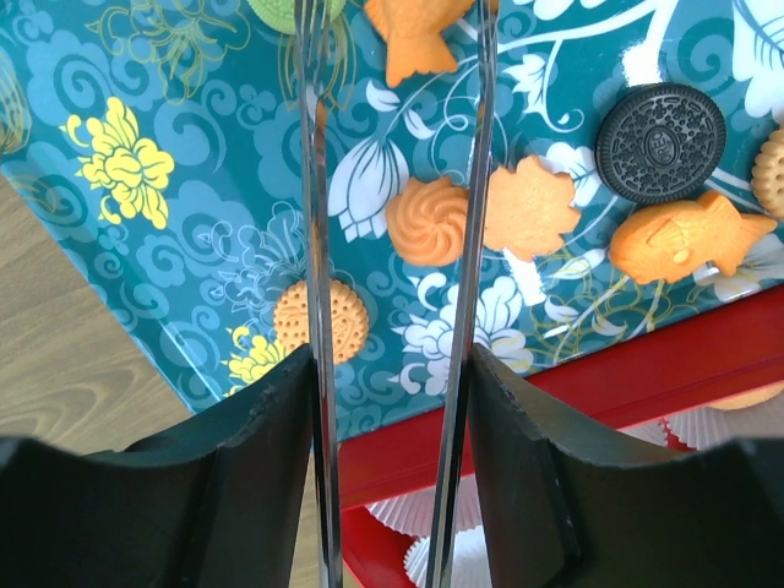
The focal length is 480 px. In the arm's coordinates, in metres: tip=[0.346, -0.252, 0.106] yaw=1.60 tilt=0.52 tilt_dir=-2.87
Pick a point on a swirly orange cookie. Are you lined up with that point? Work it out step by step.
Swirly orange cookie: pixel (425, 214)
Spot straight below the gripper: (417, 267)
Error right in the picture ≈ 0.005 m
Error up in the picture ≈ 0.028 m
Picture right, in the arm's axes = (cos(yaw), sin(yaw)) = (cos(1.60), sin(1.60)) = (-0.029, 1.000)
Picture up, in the arm's axes = (-sin(yaw), cos(yaw)) = (-1.000, -0.029)
Move = error right * picture right + error up * picture up = 0.005 * (-0.029, 1.000) + 0.028 * (-1.000, -0.029) = (-0.028, 0.004) m
New position = tip + move = (0.346, -0.252) + (-0.028, 0.004) = (0.318, -0.248) m
Length of the move = sqrt((-0.028)^2 + 0.004^2) = 0.028 m
Lined up (within 0.02 m)? 0.028 >= 0.02, so no
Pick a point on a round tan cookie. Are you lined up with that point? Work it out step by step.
Round tan cookie: pixel (349, 312)
Spot straight below the gripper: (417, 267)
Error right in the picture ≈ -0.032 m
Error up in the picture ≈ -0.021 m
Picture right, in the arm's axes = (cos(yaw), sin(yaw)) = (cos(1.60), sin(1.60)) = (-0.029, 1.000)
Picture up, in the arm's axes = (-sin(yaw), cos(yaw)) = (-1.000, -0.029)
Move = error right * picture right + error up * picture up = -0.032 * (-0.029, 1.000) + (-0.021) * (-1.000, -0.029) = (0.022, -0.031) m
New position = tip + move = (0.346, -0.252) + (0.022, -0.031) = (0.368, -0.283) m
Length of the move = sqrt(0.022^2 + (-0.031)^2) = 0.038 m
Lined up (within 0.02 m)? 0.038 >= 0.02, so no
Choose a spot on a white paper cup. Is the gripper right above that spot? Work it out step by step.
White paper cup: pixel (407, 513)
Spot straight below the gripper: (417, 267)
Error right in the picture ≈ -0.003 m
Error up in the picture ≈ -0.141 m
Picture right, in the arm's axes = (cos(yaw), sin(yaw)) = (cos(1.60), sin(1.60)) = (-0.029, 1.000)
Picture up, in the arm's axes = (-sin(yaw), cos(yaw)) = (-1.000, -0.029)
Move = error right * picture right + error up * picture up = -0.003 * (-0.029, 1.000) + (-0.141) * (-1.000, -0.029) = (0.141, 0.001) m
New position = tip + move = (0.346, -0.252) + (0.141, 0.001) = (0.487, -0.251) m
Length of the move = sqrt(0.141^2 + 0.001^2) = 0.141 m
Lined up (within 0.02 m)? 0.141 >= 0.02, so no
